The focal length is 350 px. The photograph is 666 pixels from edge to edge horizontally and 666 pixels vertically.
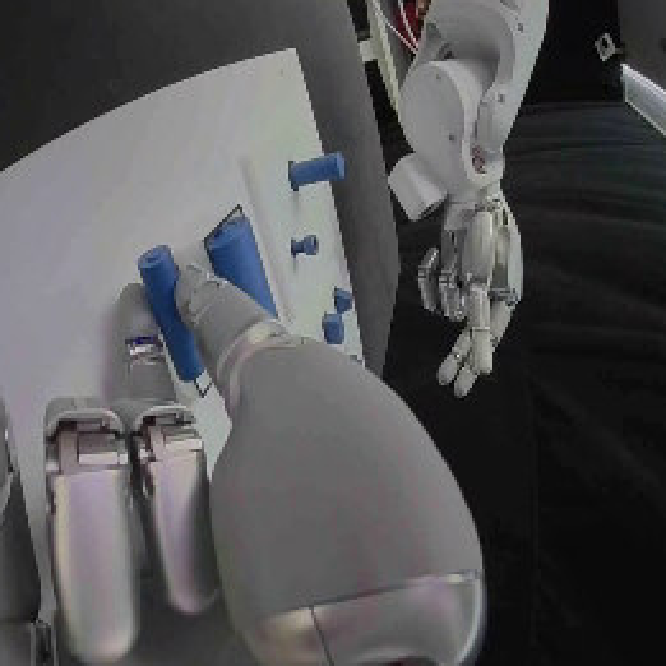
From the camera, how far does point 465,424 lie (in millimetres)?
838

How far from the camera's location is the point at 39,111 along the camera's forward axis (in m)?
0.101

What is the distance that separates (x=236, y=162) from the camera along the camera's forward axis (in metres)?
0.227

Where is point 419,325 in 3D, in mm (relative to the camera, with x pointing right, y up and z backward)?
(273, 21, -1087)

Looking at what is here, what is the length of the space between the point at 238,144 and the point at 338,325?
0.170 meters

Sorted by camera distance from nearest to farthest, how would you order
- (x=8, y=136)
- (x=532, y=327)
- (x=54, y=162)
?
1. (x=8, y=136)
2. (x=54, y=162)
3. (x=532, y=327)

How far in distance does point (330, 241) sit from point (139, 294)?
263 millimetres

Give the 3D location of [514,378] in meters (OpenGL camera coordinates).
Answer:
(0.485, -0.087, -0.875)

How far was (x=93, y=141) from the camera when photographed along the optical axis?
12.7 centimetres

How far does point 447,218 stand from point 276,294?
0.666 feet

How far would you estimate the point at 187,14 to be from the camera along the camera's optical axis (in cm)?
18.8

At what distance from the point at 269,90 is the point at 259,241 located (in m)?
0.122

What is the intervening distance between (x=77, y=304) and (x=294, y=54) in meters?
0.327

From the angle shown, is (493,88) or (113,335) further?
(493,88)

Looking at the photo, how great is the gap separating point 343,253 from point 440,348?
66.1 centimetres

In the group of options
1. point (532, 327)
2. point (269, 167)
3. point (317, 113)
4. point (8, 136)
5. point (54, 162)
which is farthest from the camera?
point (532, 327)

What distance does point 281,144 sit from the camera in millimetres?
291

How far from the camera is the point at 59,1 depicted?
0.103m

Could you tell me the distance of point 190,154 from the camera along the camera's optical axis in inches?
7.35

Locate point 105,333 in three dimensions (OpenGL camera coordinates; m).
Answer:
(-0.103, 0.001, -0.134)

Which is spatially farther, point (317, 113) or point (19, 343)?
point (317, 113)

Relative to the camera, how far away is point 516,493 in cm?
69.7

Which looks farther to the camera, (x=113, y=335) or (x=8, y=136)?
(x=113, y=335)
